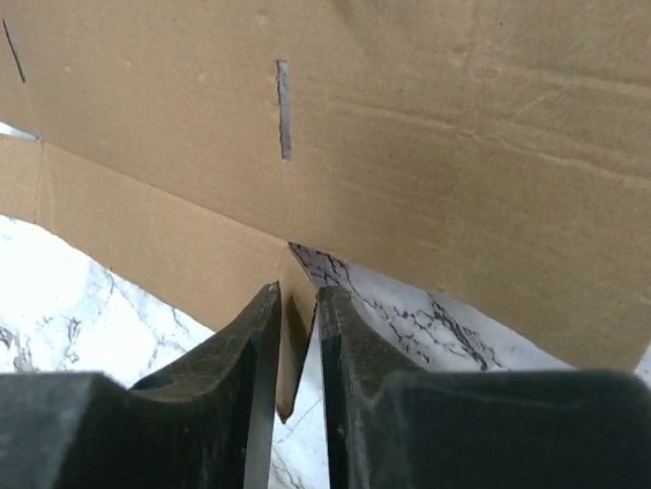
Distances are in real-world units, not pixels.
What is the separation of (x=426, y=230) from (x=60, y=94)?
183mm

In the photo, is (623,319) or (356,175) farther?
(356,175)

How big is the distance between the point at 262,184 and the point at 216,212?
0.104ft

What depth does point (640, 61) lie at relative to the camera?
8.2 centimetres

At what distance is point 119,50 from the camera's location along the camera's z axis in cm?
16.8

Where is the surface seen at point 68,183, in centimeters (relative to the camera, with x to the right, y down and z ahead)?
(-13.3, -3.2, 23.1)

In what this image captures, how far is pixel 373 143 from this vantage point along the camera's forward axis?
12.3 cm

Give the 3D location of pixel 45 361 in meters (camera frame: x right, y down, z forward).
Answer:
(-0.157, 0.065, 0.252)

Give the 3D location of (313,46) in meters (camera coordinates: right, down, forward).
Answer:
(-0.003, -0.053, 0.120)

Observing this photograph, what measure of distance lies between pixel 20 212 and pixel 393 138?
234 mm

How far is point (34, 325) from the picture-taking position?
25.5 centimetres

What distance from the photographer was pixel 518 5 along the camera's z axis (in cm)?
8.9

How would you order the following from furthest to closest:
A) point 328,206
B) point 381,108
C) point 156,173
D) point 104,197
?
1. point 104,197
2. point 156,173
3. point 328,206
4. point 381,108

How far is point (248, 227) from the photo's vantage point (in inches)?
6.77

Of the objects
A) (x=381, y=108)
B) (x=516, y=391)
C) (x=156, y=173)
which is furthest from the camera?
(x=156, y=173)

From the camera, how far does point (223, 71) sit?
142 millimetres

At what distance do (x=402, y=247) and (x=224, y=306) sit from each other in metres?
0.09

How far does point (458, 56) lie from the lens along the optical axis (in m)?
0.10

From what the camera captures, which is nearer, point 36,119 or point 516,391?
point 516,391

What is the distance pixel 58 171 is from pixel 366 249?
0.18m

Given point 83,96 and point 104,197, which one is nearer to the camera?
point 83,96

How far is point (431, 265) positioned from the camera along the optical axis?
0.429 feet
